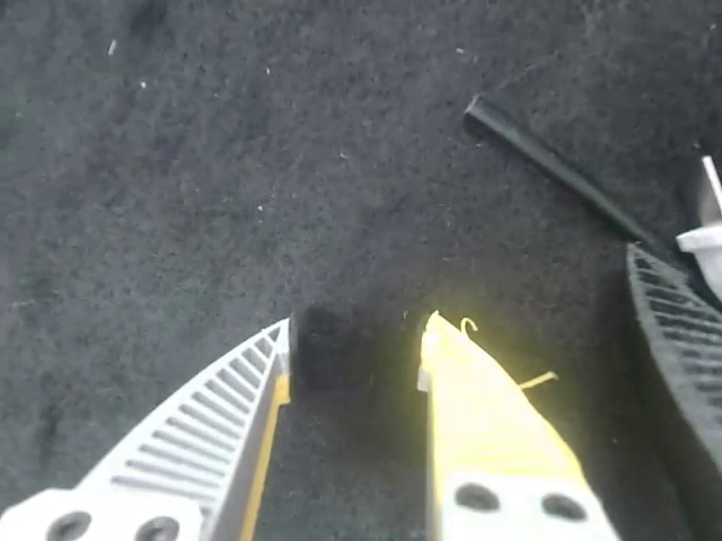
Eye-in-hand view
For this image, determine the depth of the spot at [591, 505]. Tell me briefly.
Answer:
6.8 centimeters, roughly.
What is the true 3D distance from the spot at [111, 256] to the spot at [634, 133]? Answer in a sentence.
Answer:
I get 12.5 centimeters.
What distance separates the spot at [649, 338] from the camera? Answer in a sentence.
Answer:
I'd estimate 9.7 centimeters.
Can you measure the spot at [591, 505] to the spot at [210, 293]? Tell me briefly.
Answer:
roughly 9.1 centimeters
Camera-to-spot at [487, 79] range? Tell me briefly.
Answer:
Estimated at 11.5 centimeters.
